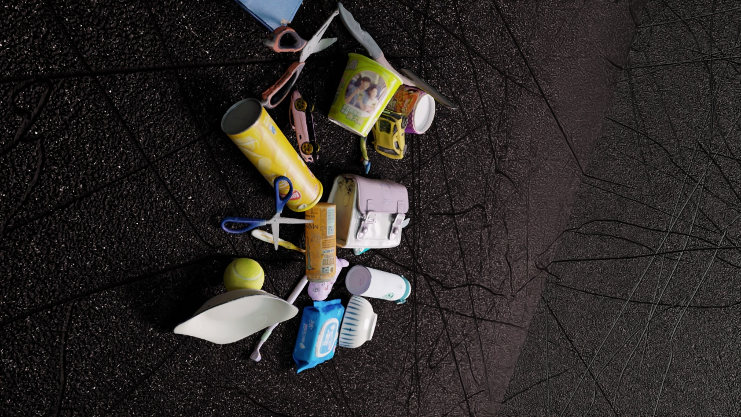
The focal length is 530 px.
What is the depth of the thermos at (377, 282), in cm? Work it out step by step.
Edges: (345, 276), (410, 292)
Real size across the line of sight ≈ 15.9 cm
Size in the image = √((410 - 345)² + (292 - 276)²) = 67 px
Distance from the camera = focal length × real size / size in the image = 530 × 15.9 / 67 = 125.8 cm
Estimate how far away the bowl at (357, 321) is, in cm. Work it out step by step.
Edges: (364, 298), (350, 348)
Real size across the line of sight ≈ 11.6 cm
Size in the image = √((364 - 350)² + (348 - 298)²) = 52 px
Distance from the camera = focal length × real size / size in the image = 530 × 11.6 / 52 = 118.2 cm
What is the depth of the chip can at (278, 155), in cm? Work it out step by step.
Edges: (232, 104), (313, 206)
Real size across the line of sight ≈ 20.9 cm
Size in the image = √((313 - 232)² + (206 - 104)²) = 130 px
Distance from the camera = focal length × real size / size in the image = 530 × 20.9 / 130 = 85.2 cm
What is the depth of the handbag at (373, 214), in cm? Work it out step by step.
Edges: (327, 202), (408, 202)
Real size across the line of sight ≈ 16.8 cm
Size in the image = 408 - 327 = 81 px
Distance from the camera = focal length × real size / size in the image = 530 × 16.8 / 81 = 109.9 cm
